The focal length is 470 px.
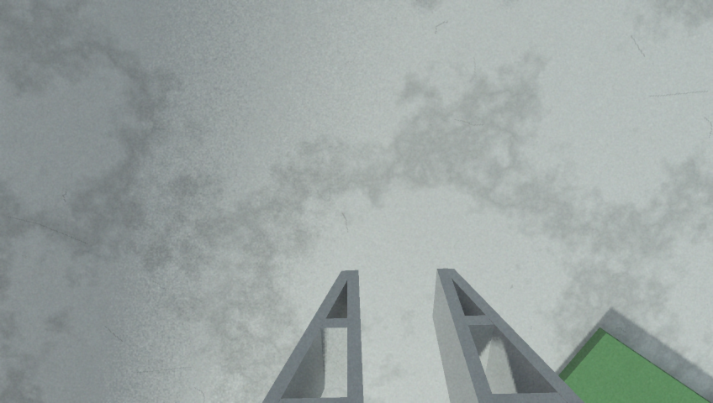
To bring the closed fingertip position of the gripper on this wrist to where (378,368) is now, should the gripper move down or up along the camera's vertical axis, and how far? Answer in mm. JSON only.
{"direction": "down", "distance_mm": 34}

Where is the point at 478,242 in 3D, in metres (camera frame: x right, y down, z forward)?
(0.038, 0.013, 0.146)

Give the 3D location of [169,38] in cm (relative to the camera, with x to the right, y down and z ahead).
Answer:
(-5.1, -4.5, 12.8)

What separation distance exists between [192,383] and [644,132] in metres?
0.162

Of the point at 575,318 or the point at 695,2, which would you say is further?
the point at 575,318

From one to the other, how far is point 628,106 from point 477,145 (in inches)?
1.80

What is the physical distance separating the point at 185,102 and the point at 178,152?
0.015 metres

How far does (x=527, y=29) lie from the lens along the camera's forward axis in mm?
132

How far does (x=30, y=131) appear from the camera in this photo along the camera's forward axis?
0.433 feet

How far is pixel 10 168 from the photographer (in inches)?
5.28

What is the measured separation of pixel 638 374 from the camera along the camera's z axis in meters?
0.156

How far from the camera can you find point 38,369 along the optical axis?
149 millimetres

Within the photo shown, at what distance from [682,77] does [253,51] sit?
12.4cm

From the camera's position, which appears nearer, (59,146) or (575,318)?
(59,146)

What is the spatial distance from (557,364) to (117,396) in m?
0.146

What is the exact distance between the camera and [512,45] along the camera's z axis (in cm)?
13.3

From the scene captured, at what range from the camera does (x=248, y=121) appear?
13.4 cm

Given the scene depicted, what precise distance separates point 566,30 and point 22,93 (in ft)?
0.501

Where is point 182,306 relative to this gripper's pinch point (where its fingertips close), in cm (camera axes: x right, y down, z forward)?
(-6.4, 1.2, 3.9)

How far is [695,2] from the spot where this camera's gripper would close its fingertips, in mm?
119

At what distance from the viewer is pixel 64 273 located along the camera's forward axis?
0.142 m

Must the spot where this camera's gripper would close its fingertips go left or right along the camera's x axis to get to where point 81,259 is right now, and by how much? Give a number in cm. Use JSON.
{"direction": "left", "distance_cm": 9.2}

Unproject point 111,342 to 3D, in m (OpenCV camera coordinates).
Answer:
(-0.078, 0.045, 0.148)

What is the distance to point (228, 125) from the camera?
0.440 feet
